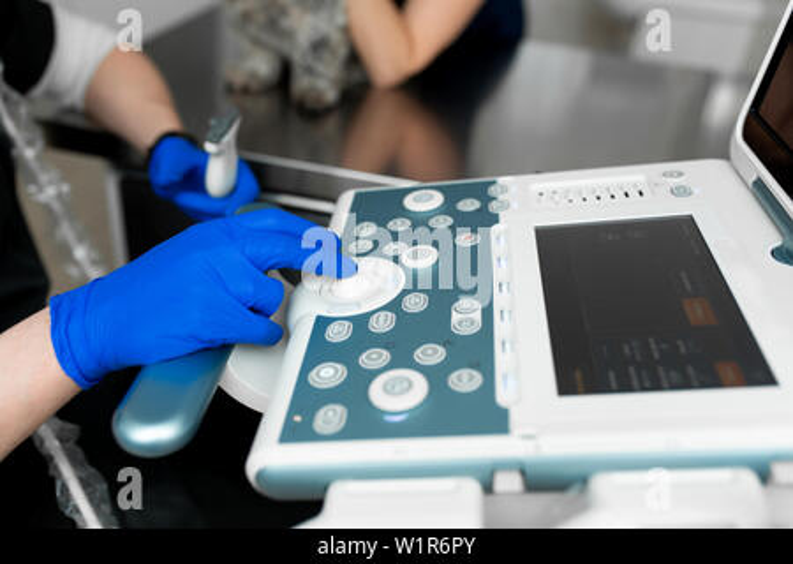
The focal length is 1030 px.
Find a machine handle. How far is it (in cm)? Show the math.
Location: (168, 404)
Endpoints: (124, 448), (229, 348)
Size in pixels = sqrt((229 - 124)^2 + (448 - 348)^2) = 145 px
Real size: about 8.4 cm
Depth = focal length * real size / size in pixels = 1030 * 8.4 / 145 = 59.7 cm
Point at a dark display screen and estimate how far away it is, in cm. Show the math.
Location: (642, 311)
Endpoints: (540, 259), (774, 379)
Size in pixels = sqrt((774 - 540)^2 + (379 - 259)^2) = 263 px
Real size: about 15.2 cm
Depth = focal length * real size / size in pixels = 1030 * 15.2 / 263 = 59.5 cm
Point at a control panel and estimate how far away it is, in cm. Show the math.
Location: (404, 321)
Endpoints: (360, 437), (457, 184)
Size in pixels = sqrt((457 - 360)^2 + (437 - 184)^2) = 271 px
Real size: about 16.2 cm
Depth = focal length * real size / size in pixels = 1030 * 16.2 / 271 = 61.6 cm
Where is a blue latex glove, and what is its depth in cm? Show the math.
Location: (191, 295)
Endpoints: (57, 348), (335, 238)
Size in pixels = sqrt((335 - 57)^2 + (348 - 238)^2) = 299 px
Real size: about 19.6 cm
Depth = focal length * real size / size in pixels = 1030 * 19.6 / 299 = 67.5 cm
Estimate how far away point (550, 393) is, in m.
0.548
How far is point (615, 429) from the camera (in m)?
0.524
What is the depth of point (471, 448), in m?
0.532
